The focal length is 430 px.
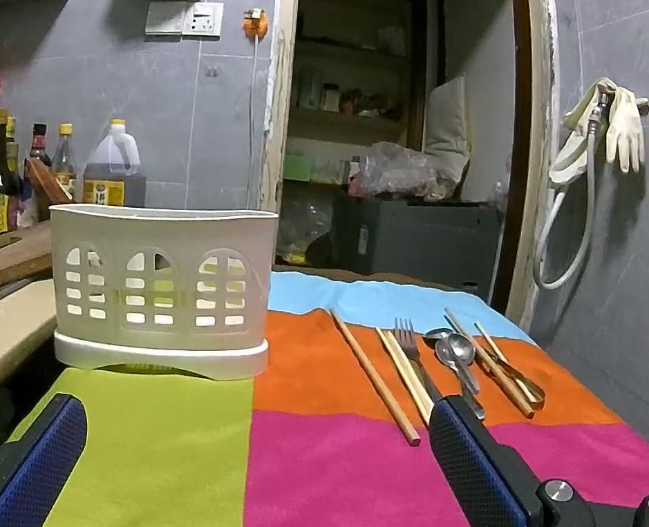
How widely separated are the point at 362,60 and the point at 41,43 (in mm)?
1741

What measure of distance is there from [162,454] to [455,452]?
0.177 metres

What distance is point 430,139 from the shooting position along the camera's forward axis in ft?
6.391

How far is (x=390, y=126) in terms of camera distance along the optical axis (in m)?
2.219

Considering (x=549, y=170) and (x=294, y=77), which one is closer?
(x=549, y=170)

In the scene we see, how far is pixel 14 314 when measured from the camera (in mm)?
340

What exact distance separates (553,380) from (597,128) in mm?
758

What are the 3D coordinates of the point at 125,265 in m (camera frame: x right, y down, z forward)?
(-0.143, 0.001, 0.283)

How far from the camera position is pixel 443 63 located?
6.448 ft

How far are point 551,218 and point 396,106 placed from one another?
1.500 meters

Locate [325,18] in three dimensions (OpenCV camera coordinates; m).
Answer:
(0.052, -1.340, 2.052)

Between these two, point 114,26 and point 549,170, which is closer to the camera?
point 114,26

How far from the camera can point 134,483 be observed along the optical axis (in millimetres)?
178

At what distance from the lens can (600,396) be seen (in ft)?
2.774

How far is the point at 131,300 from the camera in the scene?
29.0 cm

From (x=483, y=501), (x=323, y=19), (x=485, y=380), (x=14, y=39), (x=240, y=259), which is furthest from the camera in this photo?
(x=323, y=19)

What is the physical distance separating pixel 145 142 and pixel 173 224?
2.194 feet

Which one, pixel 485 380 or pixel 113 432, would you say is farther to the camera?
pixel 485 380

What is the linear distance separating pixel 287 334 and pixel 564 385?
296 millimetres

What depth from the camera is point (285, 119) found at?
0.929 m

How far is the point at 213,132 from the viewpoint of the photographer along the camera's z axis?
0.865m

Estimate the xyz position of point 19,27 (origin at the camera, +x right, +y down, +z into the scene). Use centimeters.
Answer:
(-70.8, -59.6, 71.4)

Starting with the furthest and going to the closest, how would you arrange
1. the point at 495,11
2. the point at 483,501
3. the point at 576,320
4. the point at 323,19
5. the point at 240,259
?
the point at 323,19 → the point at 495,11 → the point at 576,320 → the point at 240,259 → the point at 483,501
